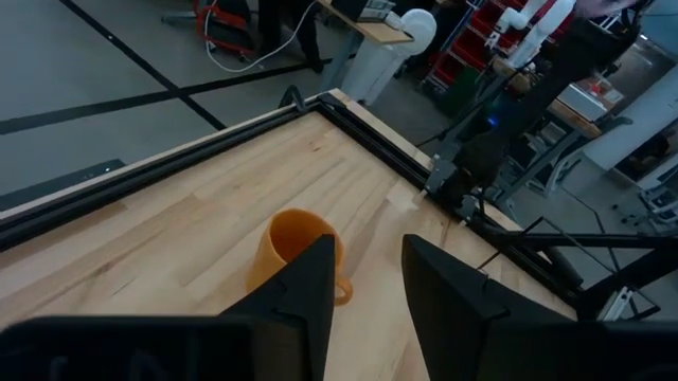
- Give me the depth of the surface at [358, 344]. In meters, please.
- 0.425 m
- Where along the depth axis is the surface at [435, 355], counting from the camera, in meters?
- 0.080 m
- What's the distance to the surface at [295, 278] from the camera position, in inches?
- 2.9 in
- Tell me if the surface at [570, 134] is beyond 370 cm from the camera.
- No
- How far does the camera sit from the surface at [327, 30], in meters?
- 3.823 m
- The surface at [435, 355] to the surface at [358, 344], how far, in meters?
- 0.377 m
